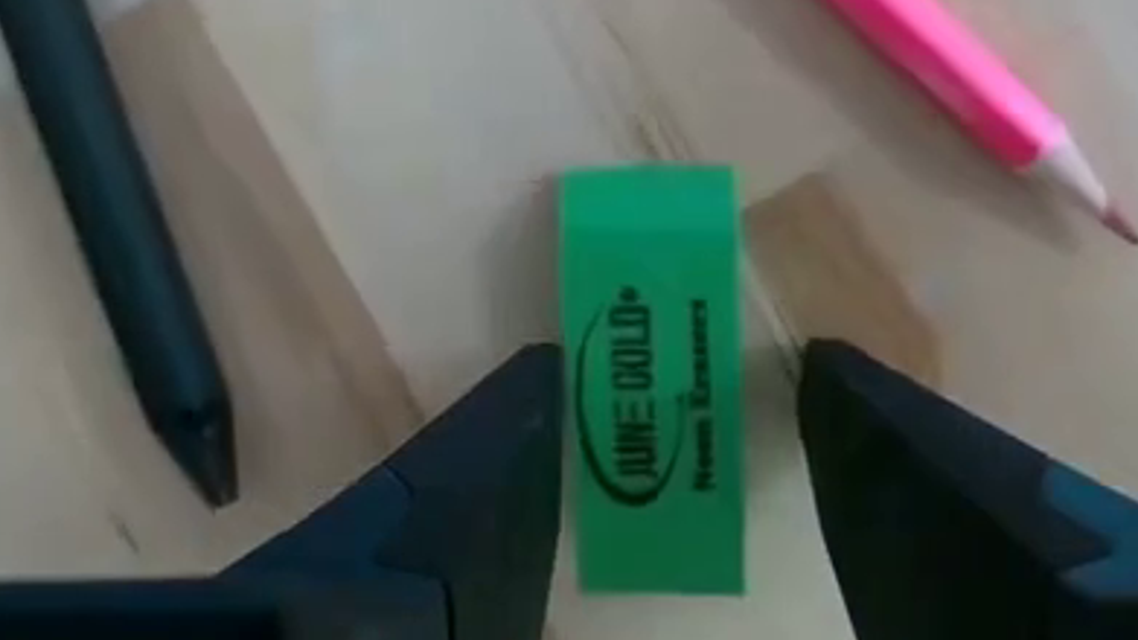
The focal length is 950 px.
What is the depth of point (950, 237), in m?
0.10
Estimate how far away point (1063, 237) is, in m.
0.10
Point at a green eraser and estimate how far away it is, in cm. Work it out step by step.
Location: (650, 216)
Opposite edges: (648, 166), (657, 591)
Apparent size = √((657 - 648)² + (591 - 166)²) = 425 px
Actual size ≈ 4.4 cm
Distance from the camera = focal length · actual size / apparent size = 950 · 4.4 / 425 = 9.8 cm
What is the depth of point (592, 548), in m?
0.10
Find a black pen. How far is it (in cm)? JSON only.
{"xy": [190, 382], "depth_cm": 10.7}
